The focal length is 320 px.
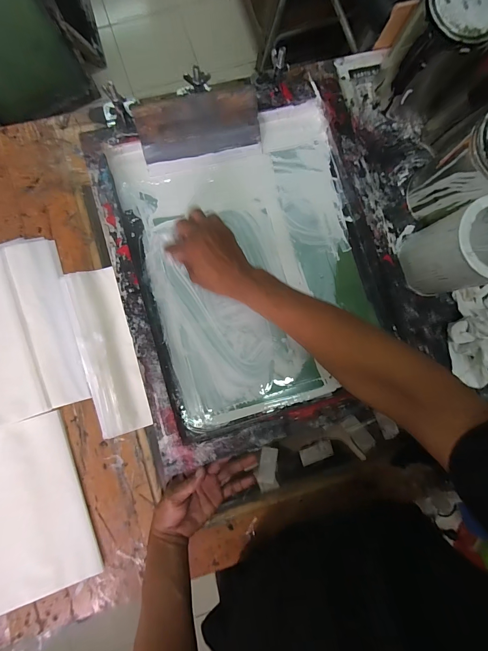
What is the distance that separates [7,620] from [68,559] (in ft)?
0.404

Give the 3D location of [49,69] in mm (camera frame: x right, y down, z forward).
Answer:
(-647, -851, 1050)

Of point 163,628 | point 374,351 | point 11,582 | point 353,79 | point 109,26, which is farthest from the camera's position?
point 109,26

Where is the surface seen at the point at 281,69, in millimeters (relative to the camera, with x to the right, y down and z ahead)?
(55, -376, 464)

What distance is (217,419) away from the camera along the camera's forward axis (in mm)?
457

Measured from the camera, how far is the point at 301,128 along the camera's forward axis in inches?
20.22

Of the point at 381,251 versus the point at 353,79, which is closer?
the point at 381,251

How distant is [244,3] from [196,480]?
1745mm

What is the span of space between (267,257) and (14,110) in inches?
48.09

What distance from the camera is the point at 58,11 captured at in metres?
0.931

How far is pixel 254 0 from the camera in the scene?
1083 mm

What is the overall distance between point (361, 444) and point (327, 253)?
12.67 inches

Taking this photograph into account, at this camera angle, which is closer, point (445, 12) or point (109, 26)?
point (445, 12)

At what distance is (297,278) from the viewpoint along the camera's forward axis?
1.611 feet

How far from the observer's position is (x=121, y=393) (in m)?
0.477

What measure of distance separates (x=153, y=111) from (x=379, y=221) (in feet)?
1.177

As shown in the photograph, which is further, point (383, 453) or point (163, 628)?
point (383, 453)

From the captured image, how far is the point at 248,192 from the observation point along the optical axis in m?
0.496

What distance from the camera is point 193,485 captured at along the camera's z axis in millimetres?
430

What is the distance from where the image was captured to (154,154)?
47.2cm

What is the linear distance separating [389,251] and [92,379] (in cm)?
48.0

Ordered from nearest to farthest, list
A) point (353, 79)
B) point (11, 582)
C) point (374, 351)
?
point (374, 351)
point (11, 582)
point (353, 79)

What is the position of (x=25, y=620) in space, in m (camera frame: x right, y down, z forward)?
(-0.319, 0.431, 0.461)
